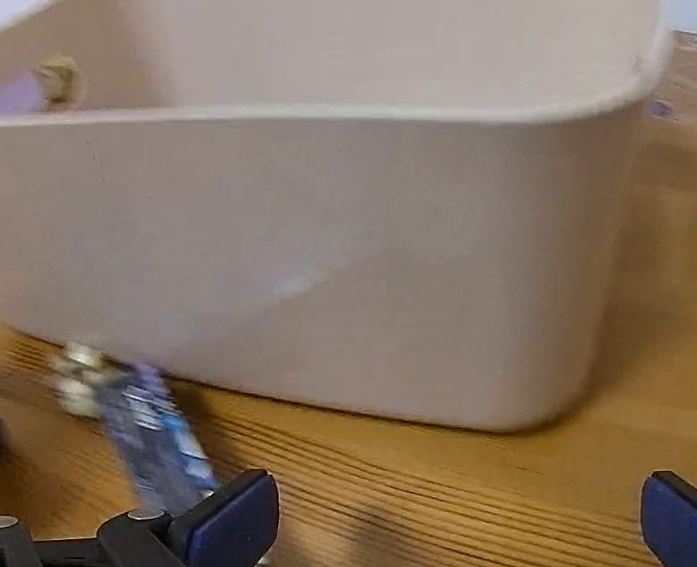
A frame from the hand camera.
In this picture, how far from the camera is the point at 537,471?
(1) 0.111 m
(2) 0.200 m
(2) 0.200 m
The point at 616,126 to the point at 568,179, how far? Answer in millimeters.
16 mm
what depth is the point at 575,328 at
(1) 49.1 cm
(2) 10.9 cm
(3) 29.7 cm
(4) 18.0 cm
(4) 18.0 cm
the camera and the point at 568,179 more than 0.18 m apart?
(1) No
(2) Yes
(1) No
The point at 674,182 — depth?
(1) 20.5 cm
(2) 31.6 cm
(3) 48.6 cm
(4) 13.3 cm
(2) 31.6 cm
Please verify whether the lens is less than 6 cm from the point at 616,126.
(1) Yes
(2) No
(2) No
